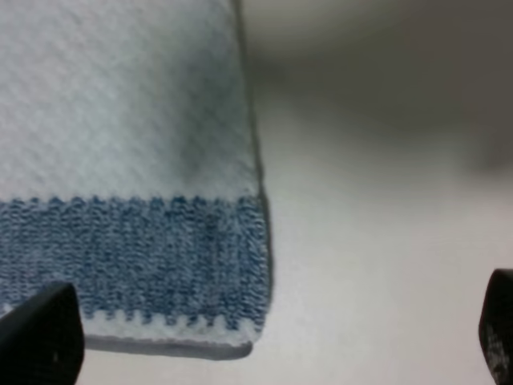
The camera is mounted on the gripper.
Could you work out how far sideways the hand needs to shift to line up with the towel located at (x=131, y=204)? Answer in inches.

left: 2.0

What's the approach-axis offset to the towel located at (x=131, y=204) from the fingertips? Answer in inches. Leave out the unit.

2.5

